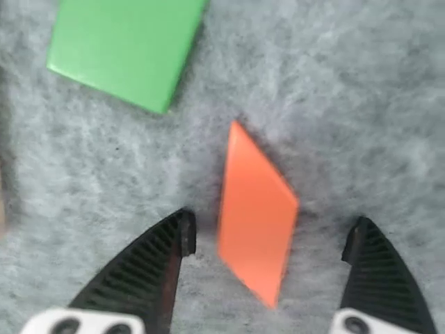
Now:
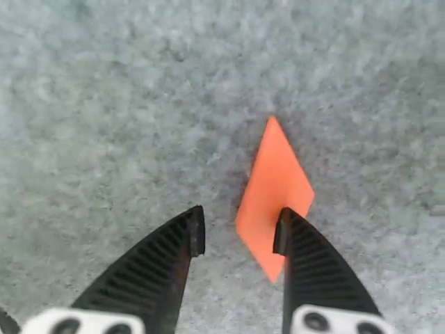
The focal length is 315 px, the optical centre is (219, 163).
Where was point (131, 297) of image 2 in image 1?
on the gripper
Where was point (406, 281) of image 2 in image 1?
out of view
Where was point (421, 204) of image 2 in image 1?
out of view
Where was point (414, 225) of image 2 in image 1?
out of view
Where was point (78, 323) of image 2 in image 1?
on the gripper
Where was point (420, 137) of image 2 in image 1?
out of view
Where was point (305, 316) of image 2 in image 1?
on the gripper
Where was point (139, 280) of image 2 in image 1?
on the gripper
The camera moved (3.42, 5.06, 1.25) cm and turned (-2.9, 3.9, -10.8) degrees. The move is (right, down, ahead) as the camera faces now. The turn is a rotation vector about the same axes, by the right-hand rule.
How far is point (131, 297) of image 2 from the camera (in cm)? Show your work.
In image 1: it moves with the camera, so can't triangulate
Depth by eye ≈ 8.3 cm
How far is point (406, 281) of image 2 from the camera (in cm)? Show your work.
In image 1: out of view, so can't triangulate
Depth by eye ≈ 15.2 cm
